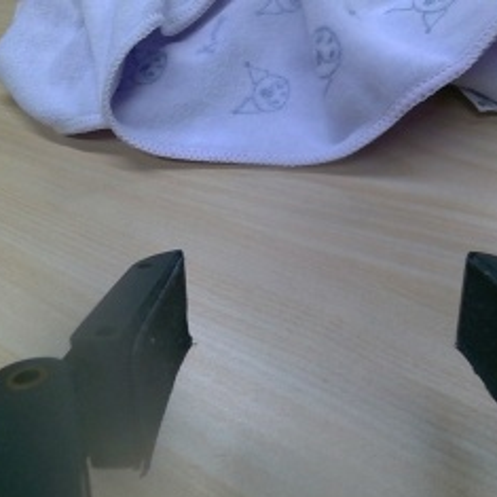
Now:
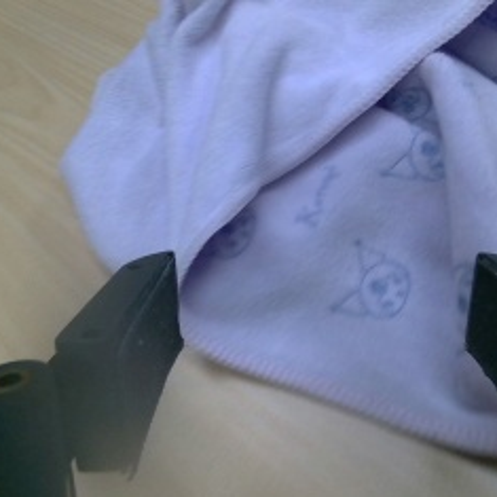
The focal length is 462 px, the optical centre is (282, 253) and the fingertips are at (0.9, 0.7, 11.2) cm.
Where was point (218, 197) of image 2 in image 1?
[134, 24]
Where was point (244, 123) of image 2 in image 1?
out of view
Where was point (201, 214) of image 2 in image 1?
[121, 37]
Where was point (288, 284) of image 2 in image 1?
[198, 96]
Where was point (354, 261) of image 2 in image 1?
[246, 77]
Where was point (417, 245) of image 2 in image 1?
[291, 61]
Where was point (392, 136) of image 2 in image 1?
out of view
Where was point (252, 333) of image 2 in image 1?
[174, 134]
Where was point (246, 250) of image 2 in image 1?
[161, 77]
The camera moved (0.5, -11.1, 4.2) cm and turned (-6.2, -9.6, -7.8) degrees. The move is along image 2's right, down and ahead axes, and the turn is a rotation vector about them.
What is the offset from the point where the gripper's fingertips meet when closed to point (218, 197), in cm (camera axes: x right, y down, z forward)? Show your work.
Same point in image 1: (134, 24)
Lens distortion: small
Without the rotation = (134, 24) rotated by (6.2, 9.6, 7.8) degrees = (245, -46)
Disparity in y = -46 − 197 = -243 px
Pixels from centre = -46 − 253 = -299 px
Depth = (focal length × move down − pixels from centre × move ahead) / disparity = (462 × (-11.1) − (-299) × 4.2) / (-243) = (-5128.2 − (-1255.8)) / (-243) = -3872.4 / (-243) = 15.9 cm
Right of the camera = (x − centre x) × depth / focal length = (218 − 282) × 15.9 / 462 = -2.2 cm
Down from the camera = (y − centre y) × depth / focal length = (197 − 253) × 15.9 / 462 = -1.9 cm
Offset = (right, down, depth) − fingertips = (-2.2, -1.9, 15.9) − (0.9, 0.7, 11.2) = (-3.1, -2.6, 4.7) cm
Between the fingers? no
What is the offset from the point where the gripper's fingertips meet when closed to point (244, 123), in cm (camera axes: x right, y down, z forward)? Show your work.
Same point in image 1: out of view, so can't triangulate
Depth ≈ 16.9 cm
Right of the camera = (x − centre x) × depth / focal length = (244 − 282) × 16.9 / 462 = -1.4 cm
Down from the camera = (y − centre y) × depth / focal length = (123 − 253) × 16.9 / 462 = -4.8 cm
Offset = (right, down, depth) − fingertips = (-1.4, -4.8, 16.9) − (0.9, 0.7, 11.2) = (-2.3, -5.5, 5.7) cm
Between the fingers? no
